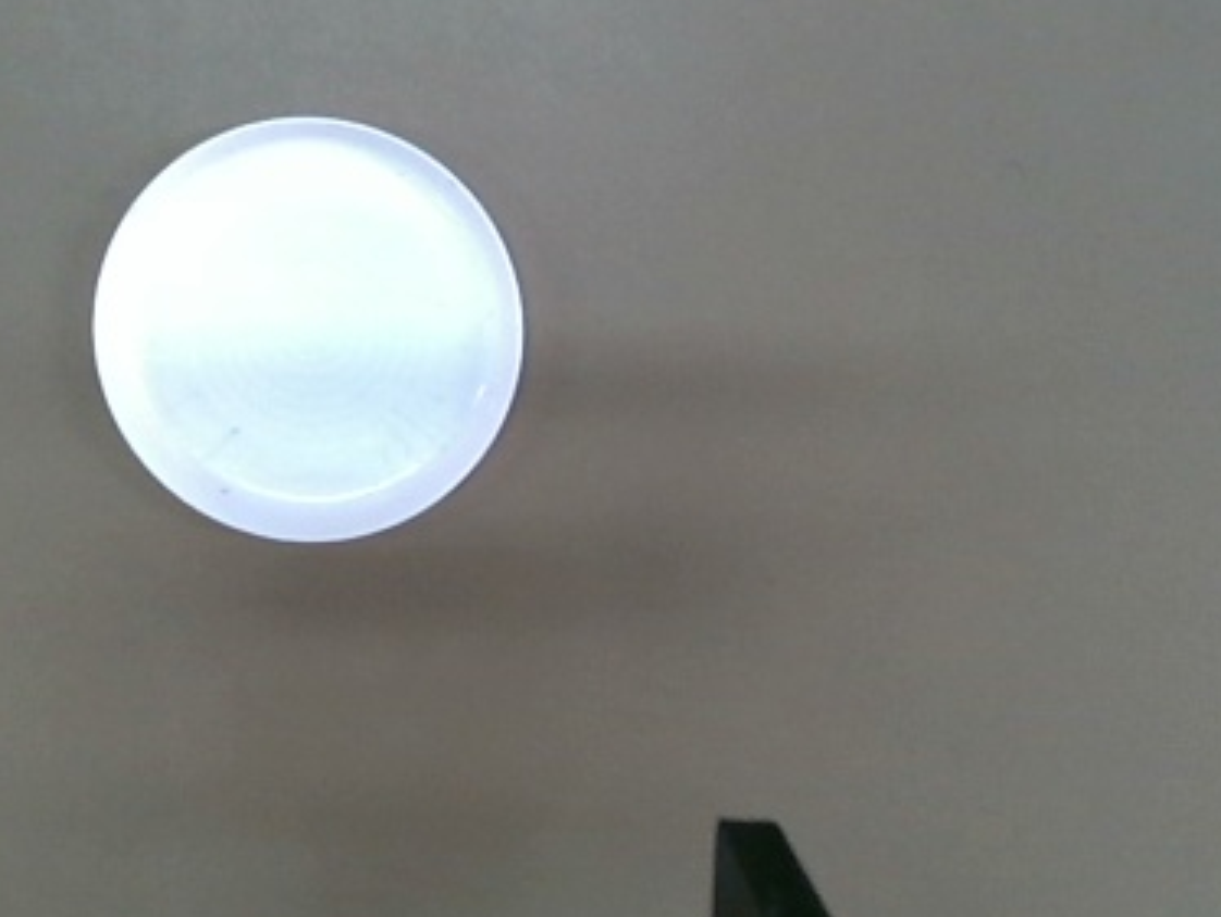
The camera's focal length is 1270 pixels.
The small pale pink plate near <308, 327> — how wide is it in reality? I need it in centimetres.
18.8 centimetres.
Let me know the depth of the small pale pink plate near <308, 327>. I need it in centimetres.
55.9 centimetres.
